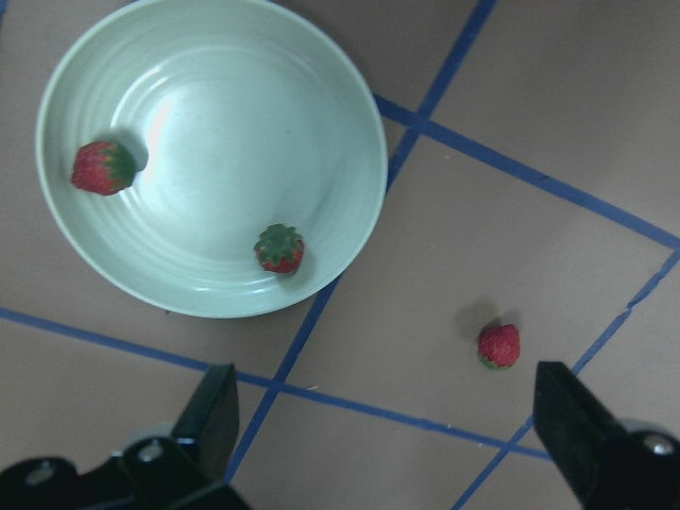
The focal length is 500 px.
gripper tip distance to the strawberry at pixel (279, 249): 0.164m
gripper tip distance to the plate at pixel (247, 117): 0.192m
